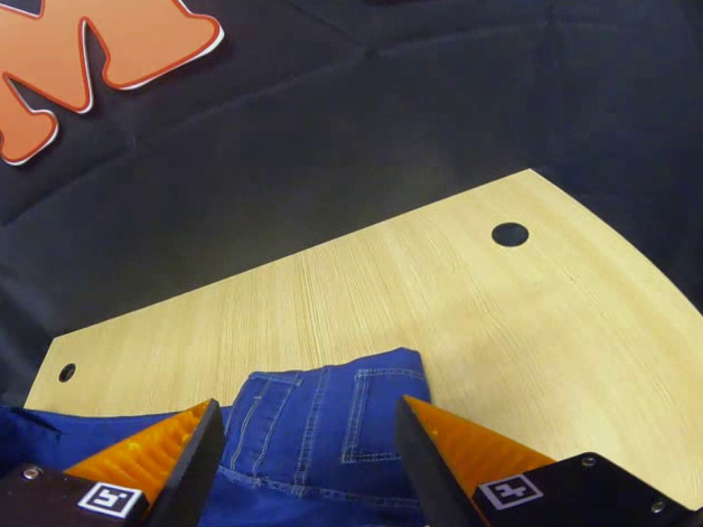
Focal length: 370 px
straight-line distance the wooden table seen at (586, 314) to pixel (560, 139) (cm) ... 39
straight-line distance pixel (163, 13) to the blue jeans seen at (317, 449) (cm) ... 52
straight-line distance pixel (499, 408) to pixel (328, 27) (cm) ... 49
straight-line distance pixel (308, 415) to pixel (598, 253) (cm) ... 42
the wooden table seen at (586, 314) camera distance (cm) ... 34
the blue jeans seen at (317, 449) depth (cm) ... 28
